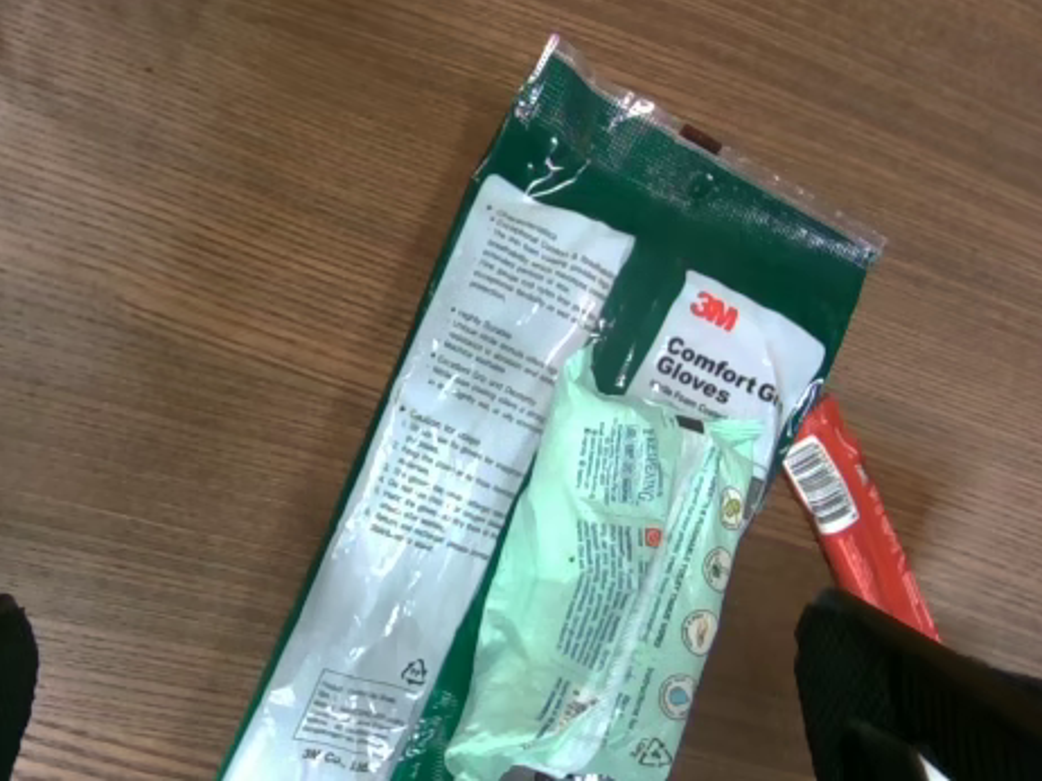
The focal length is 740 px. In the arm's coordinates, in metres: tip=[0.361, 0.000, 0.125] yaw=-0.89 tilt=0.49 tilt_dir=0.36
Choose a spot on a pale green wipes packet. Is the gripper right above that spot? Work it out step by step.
Pale green wipes packet: pixel (603, 603)
Spot straight below the gripper: (346, 494)
Gap right in the picture: about 0.068 m
Gap up in the picture: about -0.027 m
Picture right, in the arm's axes = (cos(yaw), sin(yaw)) = (cos(-0.89), sin(-0.89)) = (0.629, -0.777)
Picture up, in the arm's axes = (-sin(yaw), cos(yaw)) = (0.777, 0.629)
Move = gap right * picture right + gap up * picture up = 0.068 * (0.629, -0.777) + (-0.027) * (0.777, 0.629) = (0.022, -0.070) m
New position = tip + move = (0.361, 0.000) + (0.022, -0.070) = (0.383, -0.070) m
Distance to move = sqrt(0.022^2 + (-0.070)^2) = 0.073 m
Lined up (within 0.02 m)? 0.073 >= 0.02, so no
